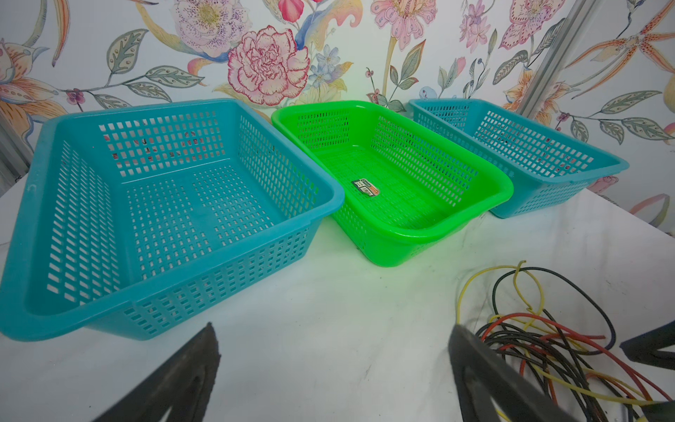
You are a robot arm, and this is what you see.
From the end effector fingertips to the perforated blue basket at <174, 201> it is 14.9 inches.
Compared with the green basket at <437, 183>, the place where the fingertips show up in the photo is lower.
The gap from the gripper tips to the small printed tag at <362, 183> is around 14.9 inches.
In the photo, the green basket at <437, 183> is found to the right of the gripper.
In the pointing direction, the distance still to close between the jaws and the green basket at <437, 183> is 13.6 inches.
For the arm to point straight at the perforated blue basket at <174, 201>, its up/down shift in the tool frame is 2.9 inches down.
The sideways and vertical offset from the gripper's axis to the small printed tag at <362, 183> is 2.1 inches right and 3.3 inches down.
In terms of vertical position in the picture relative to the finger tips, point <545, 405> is further down.
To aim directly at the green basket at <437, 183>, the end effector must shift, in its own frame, down.
